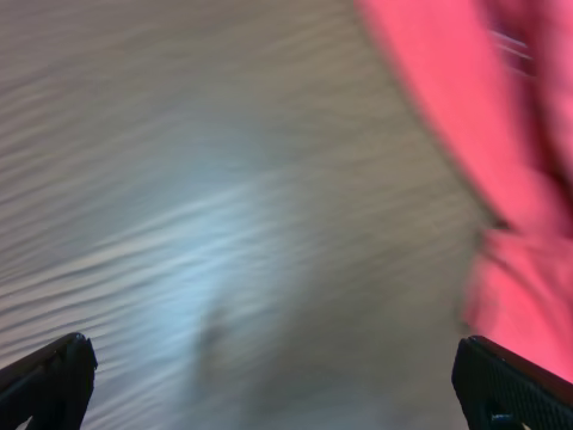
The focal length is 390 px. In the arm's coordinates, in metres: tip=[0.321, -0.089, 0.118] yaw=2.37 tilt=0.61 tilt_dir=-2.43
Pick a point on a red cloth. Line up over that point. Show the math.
Red cloth: at (565, 303)
Going straight down, the gripper lands at: (259, 313)
Error right in the picture ≈ 0.178 m
Error up in the picture ≈ 0.006 m
Picture right, in the arm's axes = (cos(yaw), sin(yaw)) = (cos(2.37), sin(2.37)) = (-0.717, 0.697)
Picture up, in the arm's axes = (-sin(yaw), cos(yaw)) = (-0.697, -0.717)
Move = error right × picture right + error up × picture up = 0.178 × (-0.717, 0.697) + 0.006 × (-0.697, -0.717) = (-0.132, 0.120) m
New position = tip + move = (0.321, -0.089) + (-0.132, 0.120) = (0.189, 0.031) m
Length of the move = √((-0.132)² + 0.120²) = 0.178 m
Lined up before moving (within 0.02 m)? 0.178 ≥ 0.02, so no
